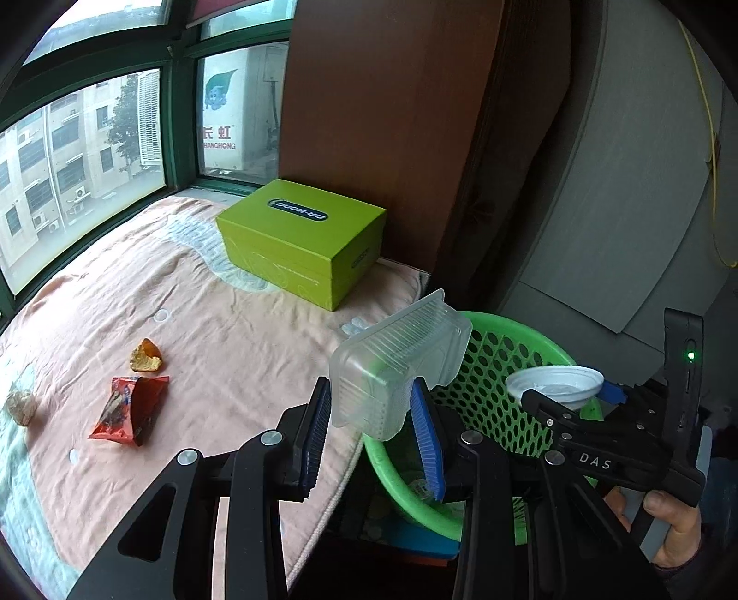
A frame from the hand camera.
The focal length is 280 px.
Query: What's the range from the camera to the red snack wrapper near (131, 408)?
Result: 7.8 in
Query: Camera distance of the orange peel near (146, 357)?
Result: 9.9 in
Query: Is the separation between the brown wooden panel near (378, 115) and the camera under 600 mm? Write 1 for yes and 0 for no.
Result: 1
